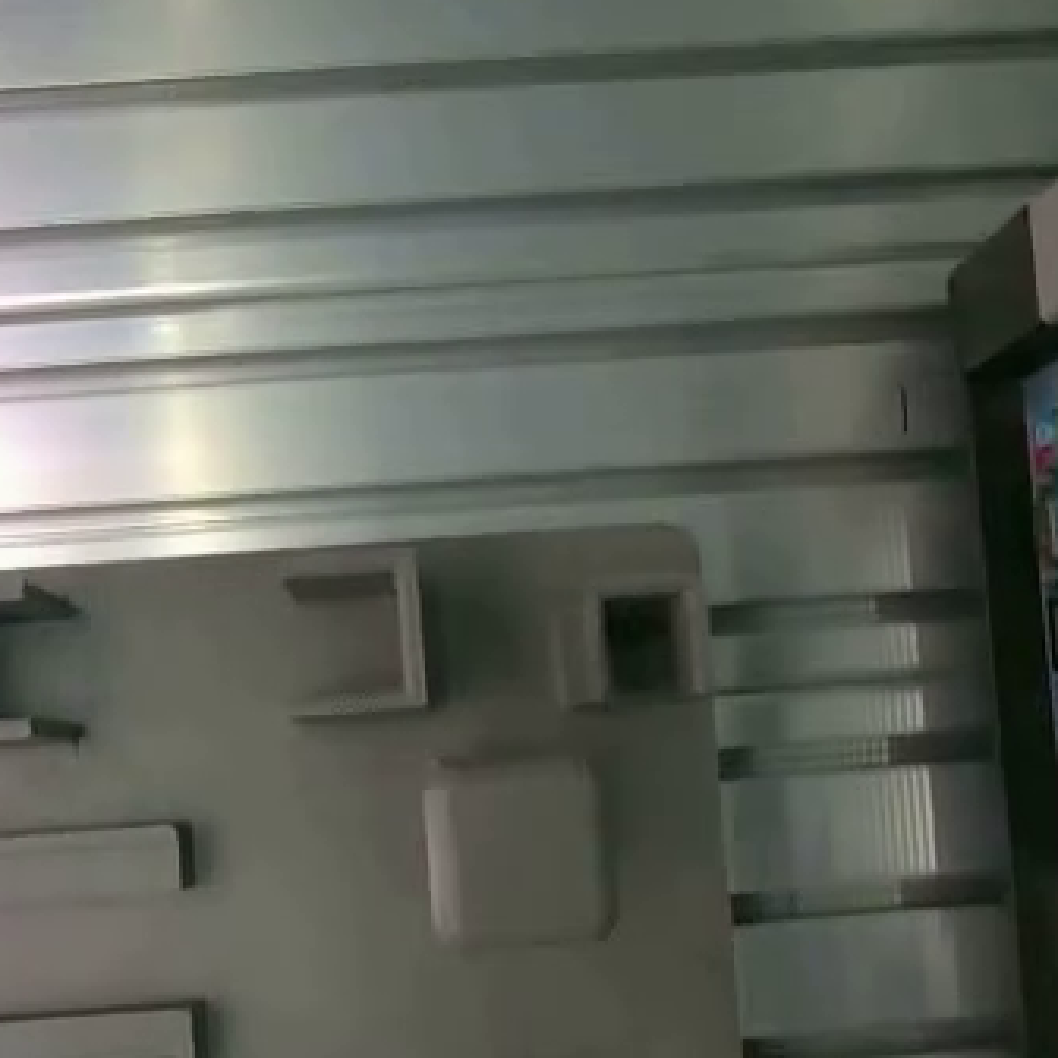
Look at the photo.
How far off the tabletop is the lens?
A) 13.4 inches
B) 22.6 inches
A
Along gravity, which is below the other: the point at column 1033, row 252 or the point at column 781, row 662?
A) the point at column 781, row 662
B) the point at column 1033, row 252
A
